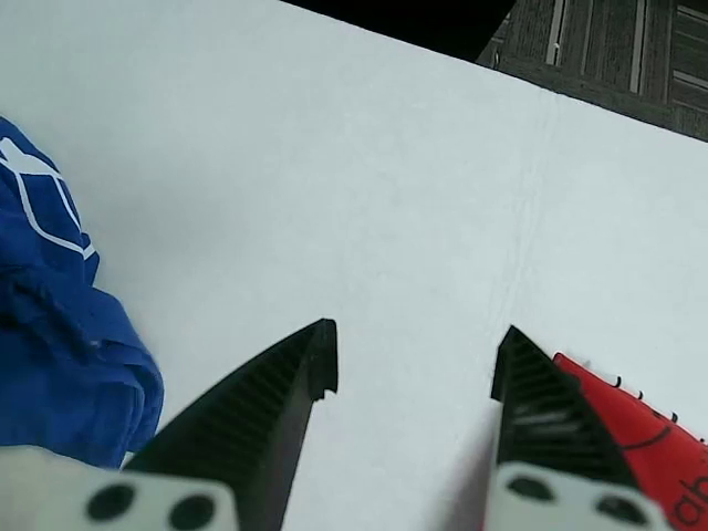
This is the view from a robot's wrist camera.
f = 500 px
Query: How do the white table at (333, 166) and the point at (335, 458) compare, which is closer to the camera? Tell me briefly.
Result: Should be the point at (335, 458).
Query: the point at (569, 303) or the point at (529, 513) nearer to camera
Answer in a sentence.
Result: The point at (529, 513) is closer.
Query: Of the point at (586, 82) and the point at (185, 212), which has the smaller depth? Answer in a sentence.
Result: That's the point at (185, 212).
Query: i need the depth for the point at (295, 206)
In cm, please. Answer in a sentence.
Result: I'd say 32.4 cm.
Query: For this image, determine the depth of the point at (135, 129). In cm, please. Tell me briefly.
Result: Somewhere near 32.7 cm.
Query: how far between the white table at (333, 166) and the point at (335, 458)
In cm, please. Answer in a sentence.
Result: I'd say 18.1 cm.
